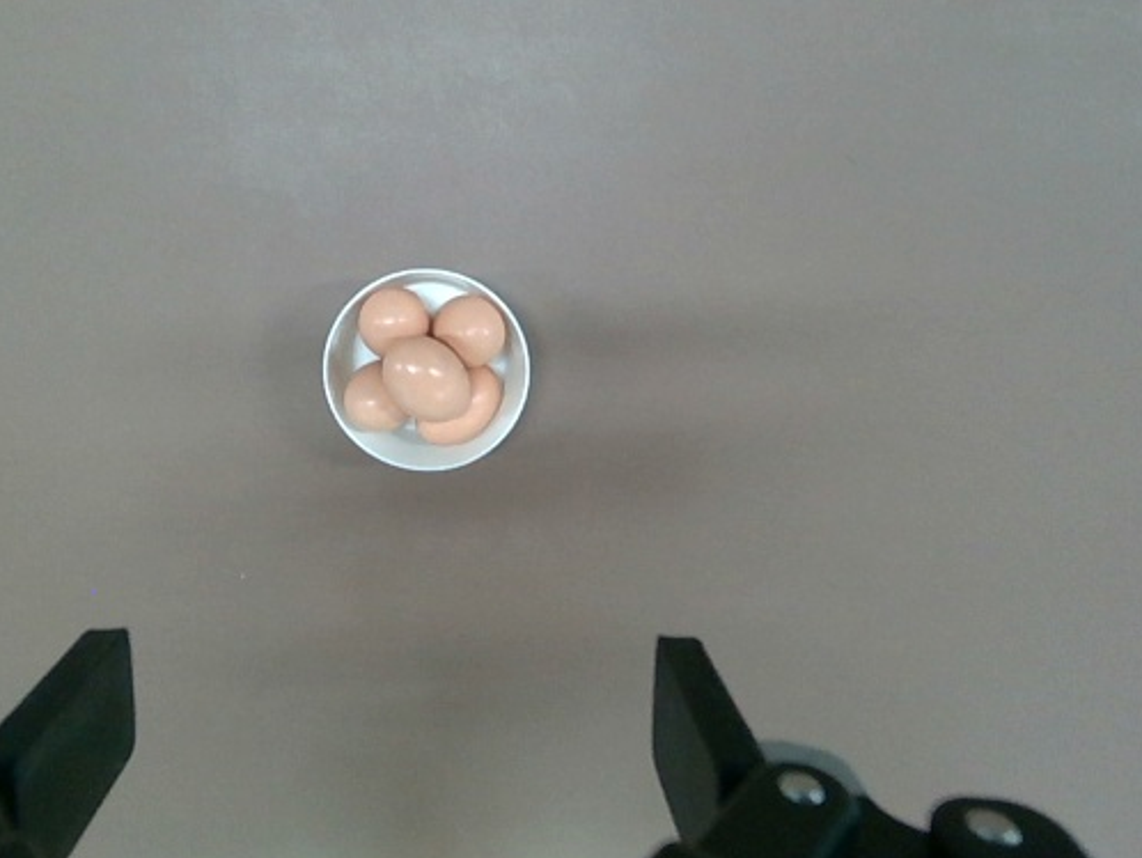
What distance is the egg near [425, 379] from the camera at? Give it in cm.
=> It's roughly 48.9 cm from the lens.
Please report the distance between the lens and the bowl. Give it in cm.
=> 52.5 cm from the camera.
Teleop here, how wide is the egg near [425, 379] so I can set the jaws? Give it in cm.
=> Probably around 4.7 cm.
For a 30 cm opening, is the bowl narrow enough? True or false?
=> True.
Find the real distance, not the image one, between the egg near [425, 379] and the bowl near [400, 448]. Give it in cm.
=> Estimated: 5.8 cm.
